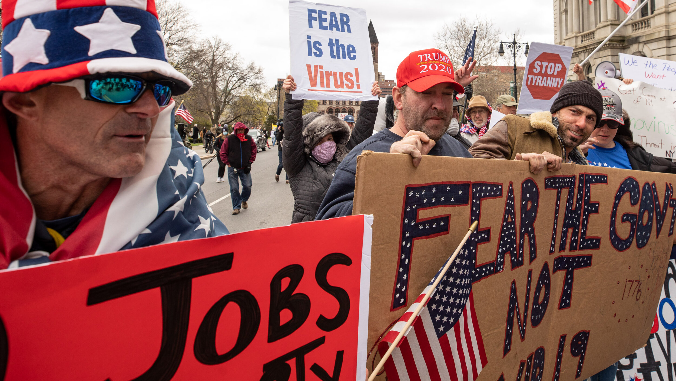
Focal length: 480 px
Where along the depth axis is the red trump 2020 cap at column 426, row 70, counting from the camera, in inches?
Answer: 54.6 in
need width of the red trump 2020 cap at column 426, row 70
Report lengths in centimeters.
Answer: 16.6 cm
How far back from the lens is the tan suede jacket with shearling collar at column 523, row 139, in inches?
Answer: 62.8 in
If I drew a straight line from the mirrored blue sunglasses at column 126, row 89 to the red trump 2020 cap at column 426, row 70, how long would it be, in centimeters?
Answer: 88.2 cm
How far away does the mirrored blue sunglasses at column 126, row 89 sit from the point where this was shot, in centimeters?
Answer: 77.3 cm
